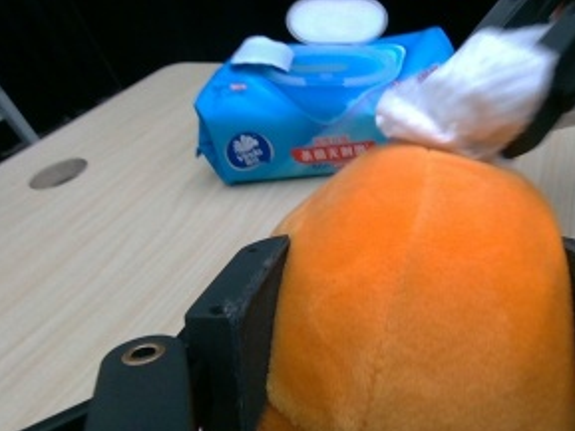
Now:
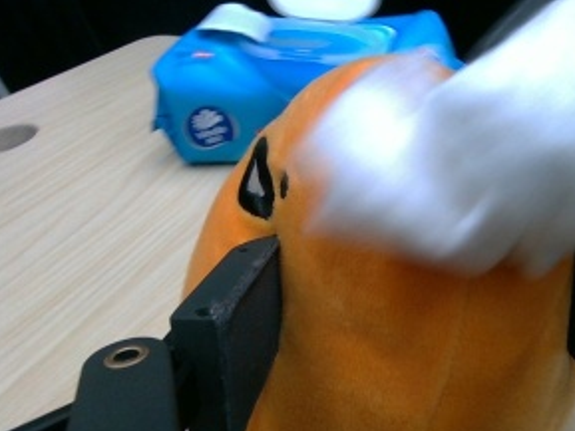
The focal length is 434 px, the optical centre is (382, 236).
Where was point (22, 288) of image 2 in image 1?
[105, 303]
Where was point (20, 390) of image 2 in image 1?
hidden
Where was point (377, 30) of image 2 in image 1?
[388, 50]
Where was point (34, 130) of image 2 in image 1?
[85, 162]
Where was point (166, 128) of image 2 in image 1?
[207, 153]
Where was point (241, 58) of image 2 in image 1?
[272, 87]
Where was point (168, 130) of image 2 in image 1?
[209, 155]
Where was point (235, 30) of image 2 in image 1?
[264, 62]
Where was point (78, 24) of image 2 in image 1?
[90, 53]
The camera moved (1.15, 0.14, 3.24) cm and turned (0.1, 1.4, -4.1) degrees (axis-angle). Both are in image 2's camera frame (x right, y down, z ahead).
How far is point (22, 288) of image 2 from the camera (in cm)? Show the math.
Match in image 1: (105, 303)
Lens distortion: small
Corrected for the turn = (105, 303) rotated by (-0.1, -1.4, 4.1) degrees = (86, 284)
Parallax in x = 86 - 22 = 64 px
Pixels from centre = 86 - 382 = -296 px
Depth = (focal length * move right - pixels from centre * move ahead) / parallax = (434 * 1.15 - (-296) * 3.24) / 64 = (499.1 - (-959.04)) / 64 = 1458.14 / 64 = 22.8 cm
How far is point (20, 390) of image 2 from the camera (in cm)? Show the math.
Match in image 1: hidden, so can't triangulate
Depth: about 18.3 cm
